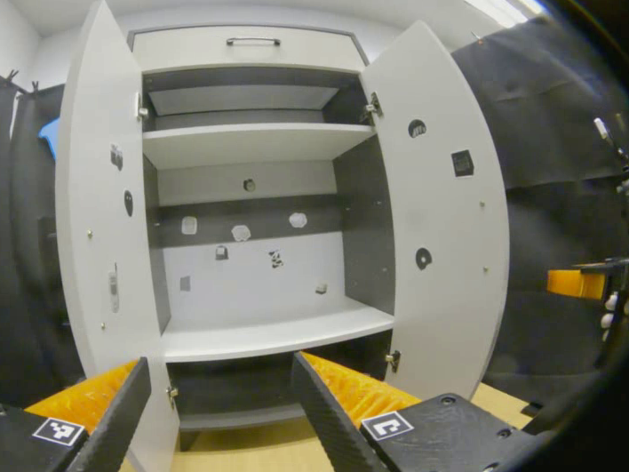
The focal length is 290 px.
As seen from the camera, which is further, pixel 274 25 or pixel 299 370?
pixel 274 25

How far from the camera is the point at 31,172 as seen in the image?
624 millimetres

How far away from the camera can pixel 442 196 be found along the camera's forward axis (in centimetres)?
40.7

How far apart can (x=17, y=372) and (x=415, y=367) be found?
1.189 metres

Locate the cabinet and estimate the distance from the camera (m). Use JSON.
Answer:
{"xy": [258, 204], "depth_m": 0.704}

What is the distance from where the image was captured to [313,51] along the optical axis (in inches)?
19.45

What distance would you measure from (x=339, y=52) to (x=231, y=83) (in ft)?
0.856

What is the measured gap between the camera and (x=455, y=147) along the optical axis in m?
0.361

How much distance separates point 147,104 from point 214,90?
15.6 centimetres

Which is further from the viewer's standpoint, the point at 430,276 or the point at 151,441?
the point at 430,276

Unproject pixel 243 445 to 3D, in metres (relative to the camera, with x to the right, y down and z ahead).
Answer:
(-0.108, 0.561, 0.485)

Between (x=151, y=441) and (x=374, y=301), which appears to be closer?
(x=151, y=441)

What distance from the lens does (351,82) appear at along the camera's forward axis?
1.870 feet

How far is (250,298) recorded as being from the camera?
69.4cm

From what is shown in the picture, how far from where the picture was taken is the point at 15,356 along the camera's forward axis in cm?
46.4

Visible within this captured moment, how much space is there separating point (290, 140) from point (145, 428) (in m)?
0.614

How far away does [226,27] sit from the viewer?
0.429 metres

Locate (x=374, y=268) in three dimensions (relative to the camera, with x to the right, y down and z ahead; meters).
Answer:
(0.139, 0.082, 0.634)
